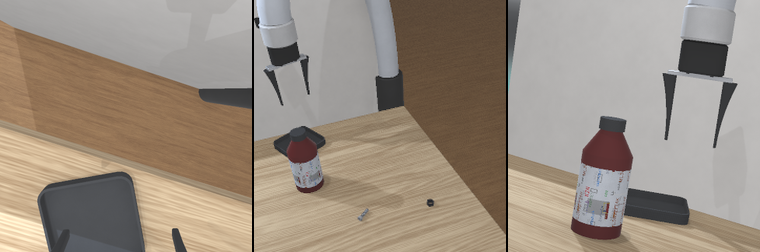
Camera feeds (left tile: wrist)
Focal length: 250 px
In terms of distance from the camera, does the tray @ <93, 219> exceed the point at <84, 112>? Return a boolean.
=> False
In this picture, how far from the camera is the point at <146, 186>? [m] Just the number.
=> 0.262
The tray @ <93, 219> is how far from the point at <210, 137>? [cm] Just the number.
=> 88.5
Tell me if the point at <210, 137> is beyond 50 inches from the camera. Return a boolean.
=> False
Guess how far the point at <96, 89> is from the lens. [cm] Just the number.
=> 103.1
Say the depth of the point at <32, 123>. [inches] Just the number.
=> 41.5
